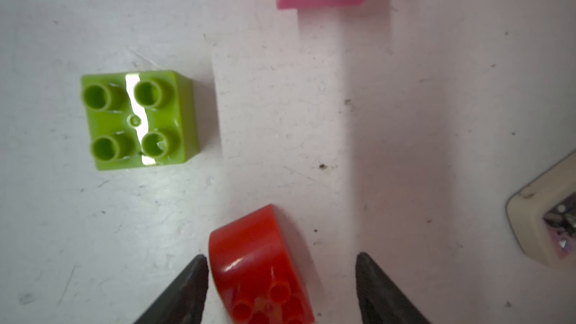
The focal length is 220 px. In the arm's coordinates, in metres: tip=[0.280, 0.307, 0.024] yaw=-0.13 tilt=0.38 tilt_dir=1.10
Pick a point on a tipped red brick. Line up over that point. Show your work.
Tipped red brick: at (259, 261)
Spot straight below the gripper: (286, 266)
Offset right in the image ~ -0.012 m
Offset up in the image ~ 0.007 m
Image right, in the arm's axes = (cos(yaw), sin(yaw)) = (cos(-0.13), sin(-0.13)) = (0.992, -0.130)
Image up, in the arm's axes = (-sin(yaw), cos(yaw)) = (0.130, 0.992)
Move = offset right * image right + offset up * image up = -0.012 * (0.992, -0.130) + 0.007 * (0.130, 0.992) = (-0.011, 0.009) m
Goal = tip + move = (0.280, 0.307) + (-0.011, 0.009) = (0.269, 0.316) m
Length of the move = sqrt((-0.011)**2 + 0.009**2) = 0.014 m
Lined up to begin with (within 0.02 m)? 0.014 < 0.02, so yes
